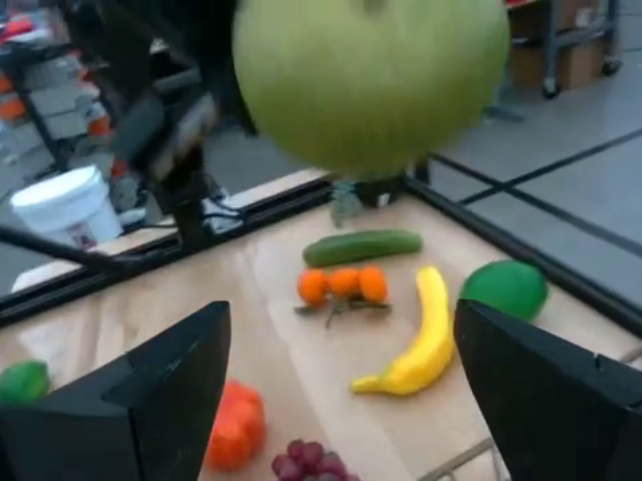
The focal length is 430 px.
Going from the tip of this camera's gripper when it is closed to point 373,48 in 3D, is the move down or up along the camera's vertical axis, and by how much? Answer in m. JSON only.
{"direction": "up", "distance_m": 0.070}

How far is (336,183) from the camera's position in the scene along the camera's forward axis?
2.416 ft

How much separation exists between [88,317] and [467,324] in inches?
26.28

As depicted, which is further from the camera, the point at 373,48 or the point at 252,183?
the point at 252,183

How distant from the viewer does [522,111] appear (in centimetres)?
314.9

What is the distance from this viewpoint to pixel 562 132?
2.727 meters

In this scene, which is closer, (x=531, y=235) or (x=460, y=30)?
(x=460, y=30)

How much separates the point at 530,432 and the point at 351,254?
20.57 inches

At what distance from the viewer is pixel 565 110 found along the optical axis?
3.007 m

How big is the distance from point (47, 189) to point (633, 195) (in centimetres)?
282.3

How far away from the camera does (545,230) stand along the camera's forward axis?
6.410ft

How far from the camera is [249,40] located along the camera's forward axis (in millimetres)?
128

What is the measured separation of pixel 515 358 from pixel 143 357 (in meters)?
0.067

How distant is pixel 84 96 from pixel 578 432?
2.822 meters

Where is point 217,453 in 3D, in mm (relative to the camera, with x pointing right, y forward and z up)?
(-87, 355, -179)

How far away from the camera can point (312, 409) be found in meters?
0.419

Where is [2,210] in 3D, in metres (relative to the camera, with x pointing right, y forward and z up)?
(-2.814, 3.636, 0.266)

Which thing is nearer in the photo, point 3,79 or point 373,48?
point 373,48

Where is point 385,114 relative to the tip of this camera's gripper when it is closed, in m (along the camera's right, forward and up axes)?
(0.013, 0.011, 0.054)

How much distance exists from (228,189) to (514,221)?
6.348 feet

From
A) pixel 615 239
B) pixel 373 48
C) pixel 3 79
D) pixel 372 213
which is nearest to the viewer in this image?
pixel 373 48

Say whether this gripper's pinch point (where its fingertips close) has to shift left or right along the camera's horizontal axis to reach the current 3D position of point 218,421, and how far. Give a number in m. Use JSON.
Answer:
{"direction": "left", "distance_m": 0.093}

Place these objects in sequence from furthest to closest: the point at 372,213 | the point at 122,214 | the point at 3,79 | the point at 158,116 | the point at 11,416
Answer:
1. the point at 122,214
2. the point at 3,79
3. the point at 372,213
4. the point at 158,116
5. the point at 11,416

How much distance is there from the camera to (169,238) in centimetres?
74.6

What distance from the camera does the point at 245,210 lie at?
2.582 ft

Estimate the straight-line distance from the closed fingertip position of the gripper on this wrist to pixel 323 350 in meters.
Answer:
0.387

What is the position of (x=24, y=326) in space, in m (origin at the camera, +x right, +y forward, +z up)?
(-0.469, 0.653, -0.136)
